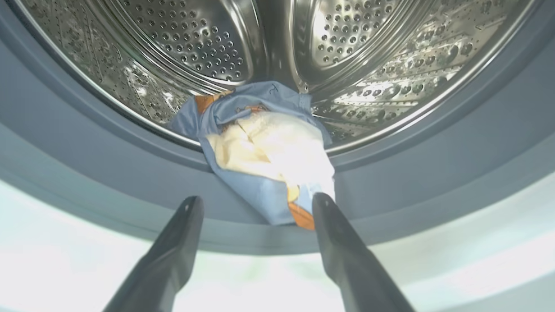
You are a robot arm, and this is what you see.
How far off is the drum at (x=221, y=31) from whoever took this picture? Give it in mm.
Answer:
Estimated at 421 millimetres.
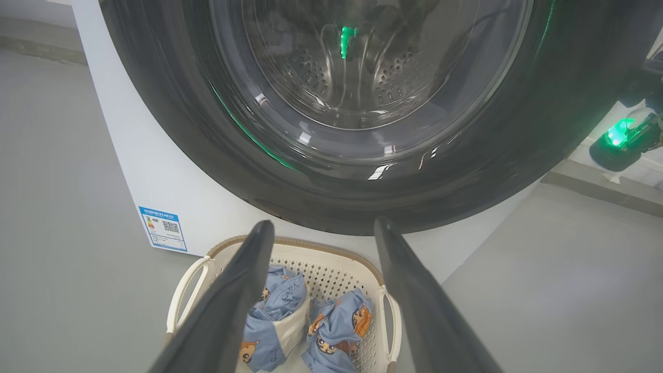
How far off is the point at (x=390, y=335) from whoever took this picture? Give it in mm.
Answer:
Estimated at 382 millimetres.
